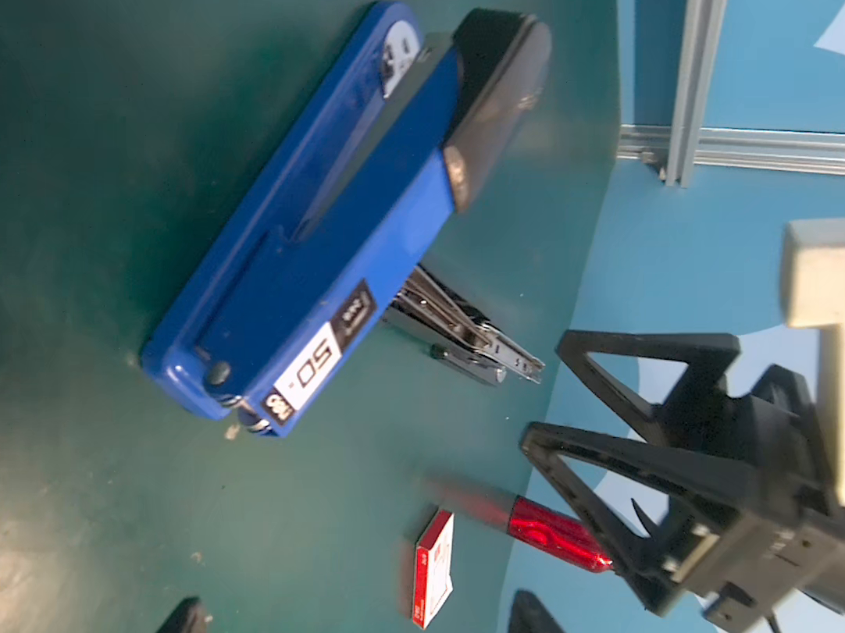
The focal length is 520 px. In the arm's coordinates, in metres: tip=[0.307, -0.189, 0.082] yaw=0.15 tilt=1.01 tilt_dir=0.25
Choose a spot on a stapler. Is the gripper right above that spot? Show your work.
Stapler: at (397, 137)
Spot straight below the gripper: (103, 471)
Gap right in the image ≈ 0.079 m
Gap up in the image ≈ 0.069 m
Image right, in the arm's axes = (cos(yaw), sin(yaw)) = (cos(0.15), sin(0.15)) = (0.989, 0.149)
Image up, in the arm's axes = (-sin(yaw), cos(yaw)) = (-0.149, 0.989)
Move = gap right × image right + gap up × image up = 0.079 × (0.989, 0.149) + 0.069 × (-0.149, 0.989) = (0.068, 0.080) m
Goal = tip + move = (0.307, -0.189) + (0.068, 0.080) = (0.375, -0.109) m
Distance to move = √(0.068² + 0.080²) = 0.105 m
Lined up (within 0.02 m)? 0.105 ≥ 0.02, so no
